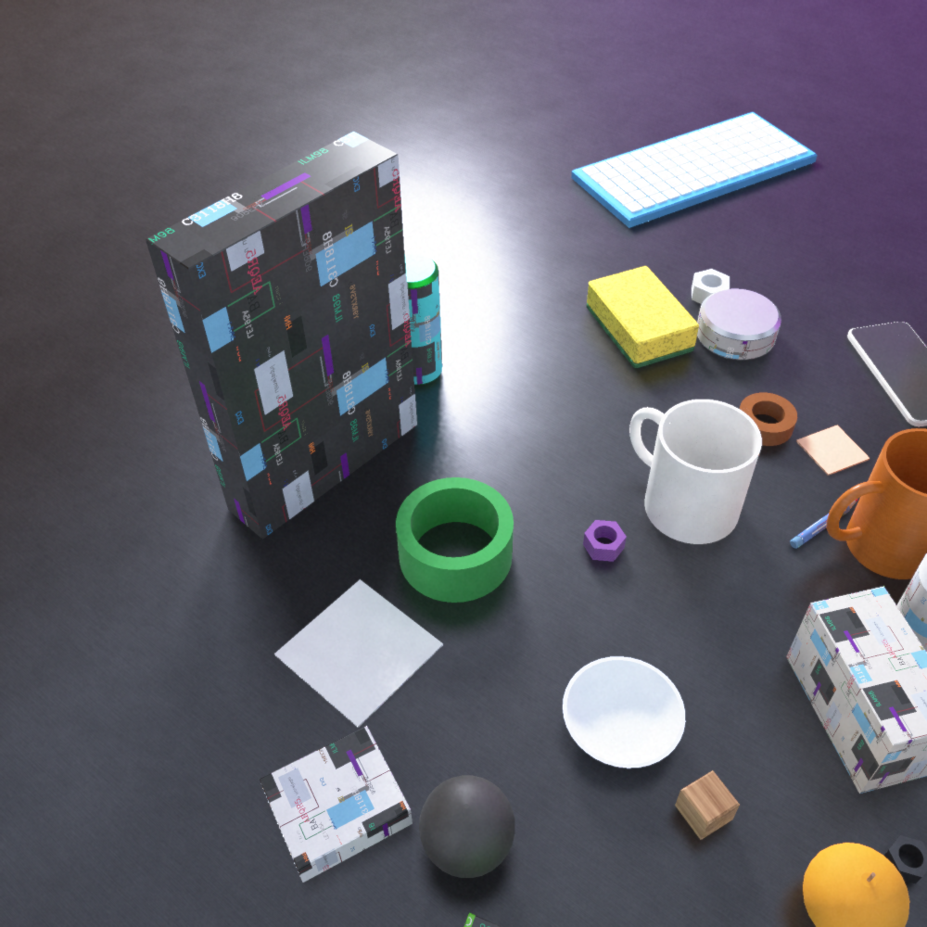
**Question:** depth from camera for the box @ (x=336, y=803)
1) 0.69 m 2) 3.26 m 3) 0.32 m 4) 1.50 m
**Answer:** 1

**Question:** Which is closest to the camera between pixel (x=359, y=739) and the can @ (x=738, y=323)?
1) pixel (x=359, y=739) 2) the can @ (x=738, y=323)
**Answer:** 1

**Question:** Figure out the depth difference between the tile @ (x=359, y=652) and the closer pixel (x=635, y=903)
1) 0.08 m 2) 0.13 m
**Answer:** 2

**Question:** Give me the depth of pixel (x=780, y=125).
1) 0.96 m 2) 1.36 m
**Answer:** 2

**Question:** How far is pixel (x=349, y=172) from where the picture was taken?
1) 0.74 m 2) 1.59 m
**Answer:** 1

**Question:** Give an estimate of the distance between the tile @ (x=359, y=652) and the can @ (x=738, y=323).
1) 0.53 m 2) 0.25 m
**Answer:** 1

